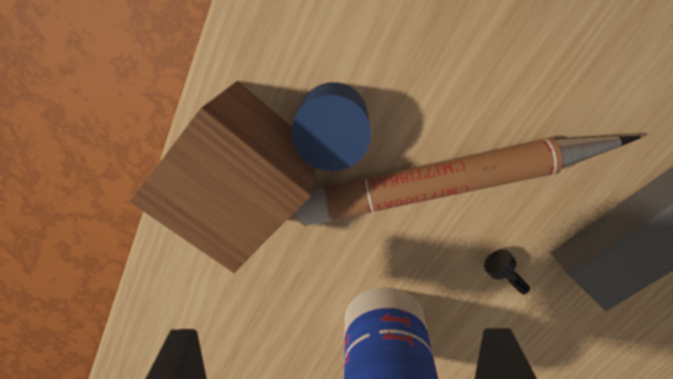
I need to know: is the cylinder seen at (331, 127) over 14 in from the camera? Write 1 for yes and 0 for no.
0
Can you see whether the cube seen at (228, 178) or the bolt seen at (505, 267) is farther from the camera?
The bolt is farther.
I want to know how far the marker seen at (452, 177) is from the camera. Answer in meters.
Depth: 0.163 m.
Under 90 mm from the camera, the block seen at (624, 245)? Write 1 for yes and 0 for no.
0
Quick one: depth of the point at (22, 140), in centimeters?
The depth is 82.5 cm.
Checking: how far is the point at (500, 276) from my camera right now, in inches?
7.3 in.
